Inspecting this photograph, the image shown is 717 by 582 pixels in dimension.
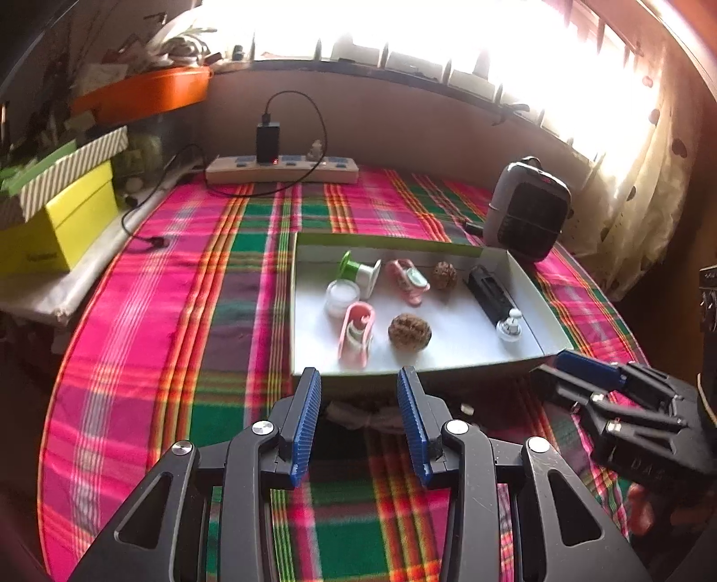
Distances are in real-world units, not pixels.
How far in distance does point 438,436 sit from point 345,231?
10.86 inches

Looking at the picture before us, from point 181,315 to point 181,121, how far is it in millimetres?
448

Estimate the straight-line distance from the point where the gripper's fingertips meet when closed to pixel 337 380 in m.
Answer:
0.023

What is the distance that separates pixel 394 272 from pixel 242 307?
13.9 cm

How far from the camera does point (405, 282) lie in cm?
25.0

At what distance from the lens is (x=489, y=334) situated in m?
0.238

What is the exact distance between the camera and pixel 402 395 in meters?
0.103

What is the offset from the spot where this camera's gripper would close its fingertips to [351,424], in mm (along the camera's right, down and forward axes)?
(-4, 39, 29)

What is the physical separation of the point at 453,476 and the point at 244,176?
0.456m

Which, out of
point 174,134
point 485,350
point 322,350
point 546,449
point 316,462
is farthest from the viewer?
point 174,134

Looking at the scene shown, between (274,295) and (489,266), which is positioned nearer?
(274,295)

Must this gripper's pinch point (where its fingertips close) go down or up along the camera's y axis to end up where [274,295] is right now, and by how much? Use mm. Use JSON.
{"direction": "up", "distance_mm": 42}

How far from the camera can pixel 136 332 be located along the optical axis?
0.571 feet

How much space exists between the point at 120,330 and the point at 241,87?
1.700ft

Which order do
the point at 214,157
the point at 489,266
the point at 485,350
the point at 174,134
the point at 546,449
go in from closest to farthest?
the point at 546,449, the point at 485,350, the point at 489,266, the point at 174,134, the point at 214,157

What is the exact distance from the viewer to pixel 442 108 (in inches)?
18.44

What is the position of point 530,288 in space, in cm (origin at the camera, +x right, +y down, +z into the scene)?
(18.3, -1.7, 25.3)

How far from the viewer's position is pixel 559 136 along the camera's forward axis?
1.649 ft

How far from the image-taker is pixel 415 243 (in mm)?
267

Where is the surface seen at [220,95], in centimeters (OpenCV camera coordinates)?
(-28.6, -43.2, 39.6)

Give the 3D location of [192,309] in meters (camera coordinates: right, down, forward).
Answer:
(-0.139, 0.004, 0.203)

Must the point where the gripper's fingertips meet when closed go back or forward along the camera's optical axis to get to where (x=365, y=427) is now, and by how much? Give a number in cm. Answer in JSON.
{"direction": "forward", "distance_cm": 3.3}

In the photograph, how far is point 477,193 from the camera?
548 millimetres

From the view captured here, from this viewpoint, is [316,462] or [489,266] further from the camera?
[489,266]

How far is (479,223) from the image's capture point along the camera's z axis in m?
0.422

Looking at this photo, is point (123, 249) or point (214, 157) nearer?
point (123, 249)

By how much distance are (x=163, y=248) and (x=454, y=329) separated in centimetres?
31.4
